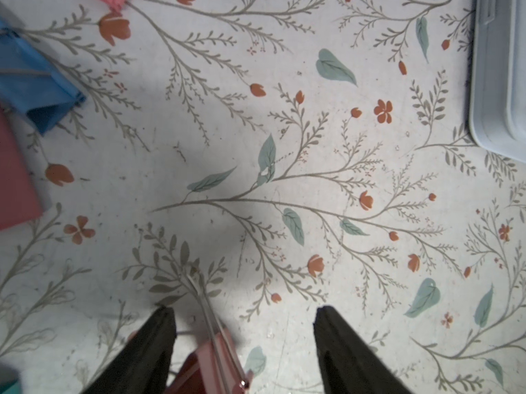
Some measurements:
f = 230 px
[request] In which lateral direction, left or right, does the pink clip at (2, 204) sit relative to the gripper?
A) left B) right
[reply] A
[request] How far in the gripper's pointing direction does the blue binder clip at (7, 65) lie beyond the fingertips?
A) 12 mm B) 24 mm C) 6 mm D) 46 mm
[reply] D
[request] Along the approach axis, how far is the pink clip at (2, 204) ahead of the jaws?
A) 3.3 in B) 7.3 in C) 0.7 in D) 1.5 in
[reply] C
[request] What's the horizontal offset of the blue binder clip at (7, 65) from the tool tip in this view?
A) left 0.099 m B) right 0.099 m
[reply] A
